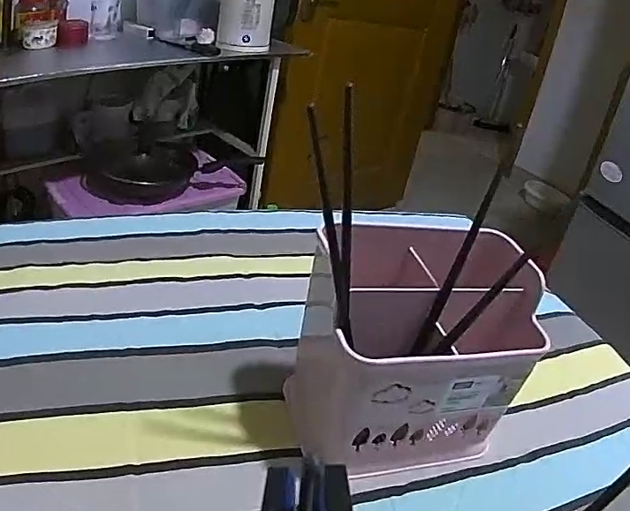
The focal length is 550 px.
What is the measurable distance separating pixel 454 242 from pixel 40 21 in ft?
4.446

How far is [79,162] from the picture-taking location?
1472mm

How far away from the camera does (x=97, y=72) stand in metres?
1.101

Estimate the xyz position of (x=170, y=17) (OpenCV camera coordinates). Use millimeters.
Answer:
(-400, -692, 1410)

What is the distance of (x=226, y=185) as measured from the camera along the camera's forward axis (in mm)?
1562

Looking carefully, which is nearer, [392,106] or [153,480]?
[153,480]

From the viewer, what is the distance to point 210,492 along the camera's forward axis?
0.306 m

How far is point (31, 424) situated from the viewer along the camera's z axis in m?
0.317

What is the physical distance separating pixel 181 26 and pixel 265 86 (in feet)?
0.993

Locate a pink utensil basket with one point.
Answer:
[413, 407]

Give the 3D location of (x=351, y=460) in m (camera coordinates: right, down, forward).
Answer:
(0.024, 0.133, 0.336)

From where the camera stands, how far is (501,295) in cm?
35.1

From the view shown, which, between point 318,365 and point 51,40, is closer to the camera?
point 318,365

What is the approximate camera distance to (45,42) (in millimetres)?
1231

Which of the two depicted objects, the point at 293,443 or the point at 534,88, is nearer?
the point at 293,443

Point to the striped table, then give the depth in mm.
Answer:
(28,354), 368 mm

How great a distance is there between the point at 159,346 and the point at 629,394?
1.435ft

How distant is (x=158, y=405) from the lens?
1.169 feet

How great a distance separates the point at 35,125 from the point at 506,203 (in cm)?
227.1
